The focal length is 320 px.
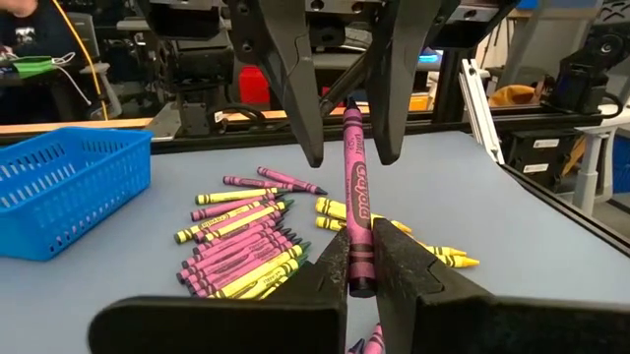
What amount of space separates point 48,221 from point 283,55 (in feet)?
0.739

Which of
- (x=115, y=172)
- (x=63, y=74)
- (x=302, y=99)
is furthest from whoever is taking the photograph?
(x=63, y=74)

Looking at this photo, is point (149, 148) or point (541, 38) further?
point (541, 38)

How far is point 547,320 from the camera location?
3.4 centimetres

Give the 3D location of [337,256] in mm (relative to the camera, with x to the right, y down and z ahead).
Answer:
(5, 18, 76)

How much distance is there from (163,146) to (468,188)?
0.375 m

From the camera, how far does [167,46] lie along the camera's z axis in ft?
1.191

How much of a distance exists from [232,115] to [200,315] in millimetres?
476

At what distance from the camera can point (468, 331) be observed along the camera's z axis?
40 millimetres

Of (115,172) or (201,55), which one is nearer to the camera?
(115,172)

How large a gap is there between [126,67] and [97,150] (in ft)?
9.273

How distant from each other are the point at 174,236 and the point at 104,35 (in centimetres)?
279.9

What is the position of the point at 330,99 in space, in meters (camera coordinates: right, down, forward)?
(0.017, -0.108, 0.429)

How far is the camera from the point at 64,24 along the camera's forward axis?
67.30 inches

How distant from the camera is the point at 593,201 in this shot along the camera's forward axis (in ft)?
3.161

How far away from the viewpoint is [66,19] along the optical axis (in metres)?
1.710

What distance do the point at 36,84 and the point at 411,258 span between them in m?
1.962

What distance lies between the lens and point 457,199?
321 millimetres

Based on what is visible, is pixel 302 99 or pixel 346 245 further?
pixel 302 99

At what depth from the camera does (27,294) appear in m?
0.214

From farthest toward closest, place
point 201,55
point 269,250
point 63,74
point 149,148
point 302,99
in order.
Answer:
point 63,74 > point 201,55 > point 149,148 > point 269,250 > point 302,99

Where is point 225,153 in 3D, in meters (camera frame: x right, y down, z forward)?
(-0.120, -0.034, 0.416)

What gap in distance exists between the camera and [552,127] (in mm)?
511
